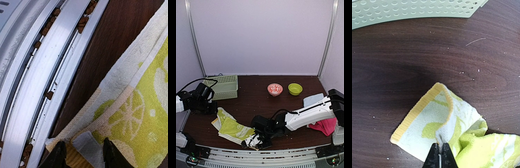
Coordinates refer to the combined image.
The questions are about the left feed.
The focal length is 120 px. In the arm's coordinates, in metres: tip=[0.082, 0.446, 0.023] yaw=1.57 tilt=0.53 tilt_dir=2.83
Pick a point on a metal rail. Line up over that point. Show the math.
Metal rail: pixel (39, 69)
Where the gripper would land: (84, 145)
Gap right in the picture ≈ -0.039 m
Gap up in the picture ≈ 0.068 m
Picture right, in the arm's axes = (cos(yaw), sin(yaw)) = (cos(1.57), sin(1.57)) = (0.001, 1.000)
Picture up, in the arm's axes = (-sin(yaw), cos(yaw)) = (-1.000, 0.001)
Move = gap right * picture right + gap up * picture up = -0.039 * (0.001, 1.000) + 0.068 * (-1.000, 0.001) = (-0.068, -0.039) m
New position = tip + move = (0.082, 0.446) + (-0.068, -0.039) = (0.014, 0.407) m
Distance to move = sqrt((-0.068)^2 + (-0.039)^2) = 0.078 m
Lined up before the move (within 0.02 m)? 0.078 >= 0.02, so no
